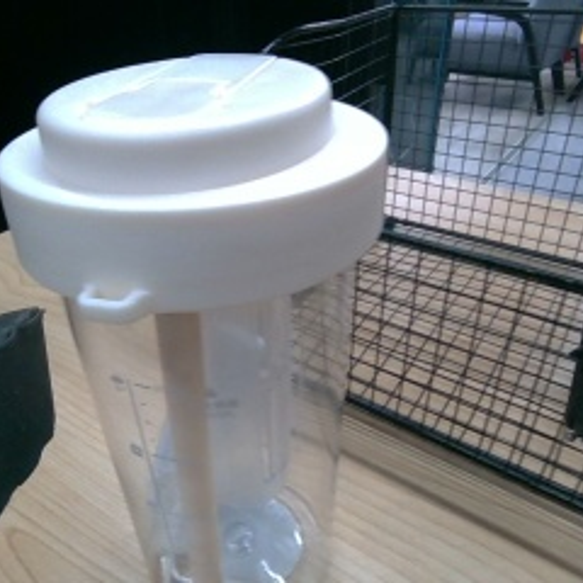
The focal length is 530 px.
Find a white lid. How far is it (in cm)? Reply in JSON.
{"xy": [190, 180], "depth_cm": 9.1}
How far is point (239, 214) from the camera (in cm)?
8.7
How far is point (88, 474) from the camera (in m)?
0.241
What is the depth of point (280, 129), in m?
0.095
